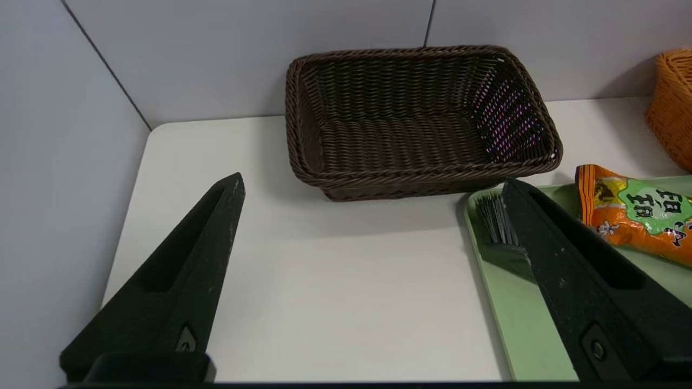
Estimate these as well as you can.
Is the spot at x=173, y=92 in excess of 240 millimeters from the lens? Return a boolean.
true

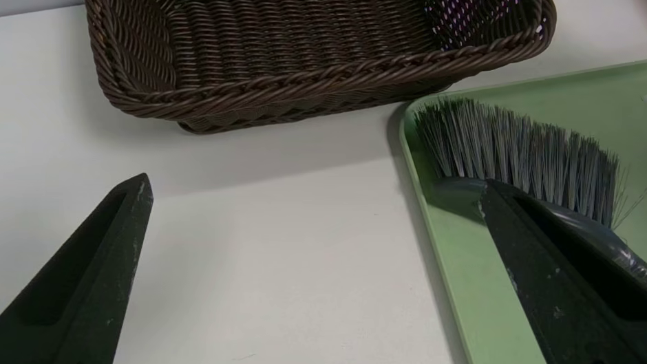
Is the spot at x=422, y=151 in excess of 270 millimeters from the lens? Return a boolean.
true

